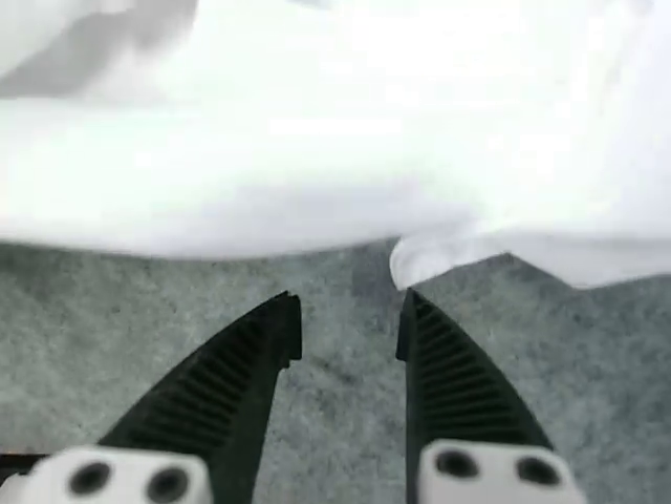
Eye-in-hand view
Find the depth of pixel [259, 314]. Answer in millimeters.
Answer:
It's roughly 124 millimeters from the lens.
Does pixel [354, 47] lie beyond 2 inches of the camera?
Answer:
Yep.
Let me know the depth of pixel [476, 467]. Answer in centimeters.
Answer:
Looks like 7.7 centimeters.
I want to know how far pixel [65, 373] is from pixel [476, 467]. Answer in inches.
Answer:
Close to 6.1 inches.
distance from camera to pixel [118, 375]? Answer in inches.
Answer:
Roughly 6.8 inches from the viewpoint.
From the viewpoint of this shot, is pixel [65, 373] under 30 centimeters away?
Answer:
Yep.
